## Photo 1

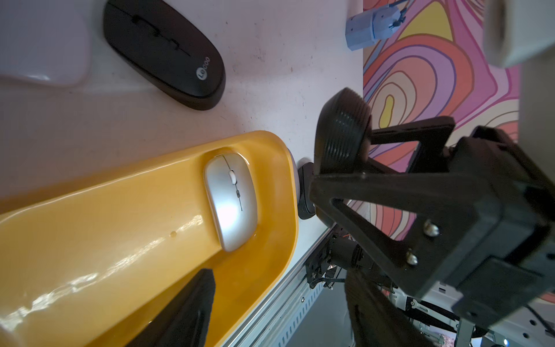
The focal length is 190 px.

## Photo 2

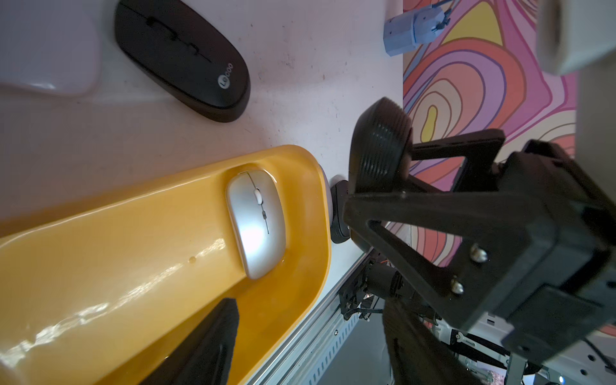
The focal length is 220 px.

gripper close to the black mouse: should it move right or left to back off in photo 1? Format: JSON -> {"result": "right"}
